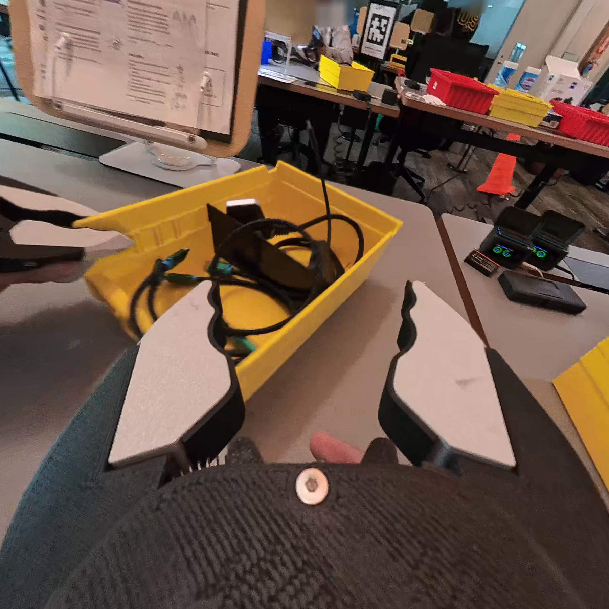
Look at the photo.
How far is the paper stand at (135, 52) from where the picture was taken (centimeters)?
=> about 38.2 cm
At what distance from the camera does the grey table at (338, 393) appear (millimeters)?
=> about 289 mm
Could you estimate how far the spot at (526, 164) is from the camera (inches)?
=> about 145.9 in
